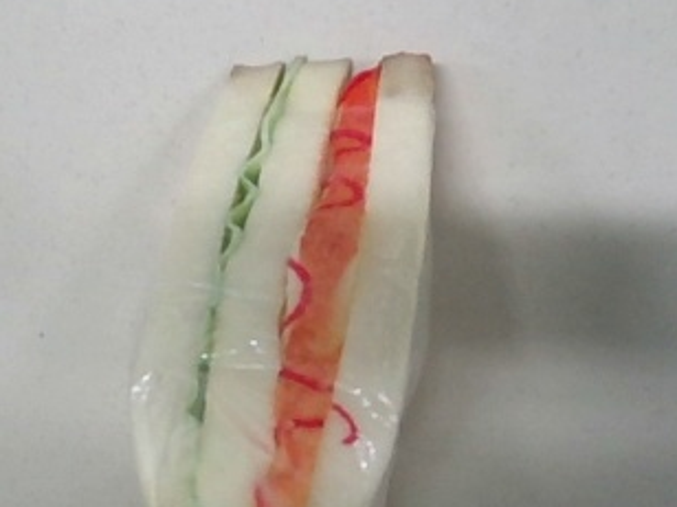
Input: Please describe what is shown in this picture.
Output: The picture shows a layered sandwich with green and orange-red fillings, covered in a transparent wrapping and resting on a pale surface.
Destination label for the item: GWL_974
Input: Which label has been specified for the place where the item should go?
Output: GWL_974
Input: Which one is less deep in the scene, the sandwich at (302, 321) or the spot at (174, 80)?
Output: the sandwich at (302, 321)
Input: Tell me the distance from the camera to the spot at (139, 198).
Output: 20.8 centimeters
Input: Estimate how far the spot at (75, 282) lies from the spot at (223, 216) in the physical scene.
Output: 6.3 centimeters
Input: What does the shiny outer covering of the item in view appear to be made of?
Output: Thin plastic film
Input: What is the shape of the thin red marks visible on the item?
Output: Curved, like short arcs
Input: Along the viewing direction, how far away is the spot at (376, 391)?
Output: 14.8 centimeters
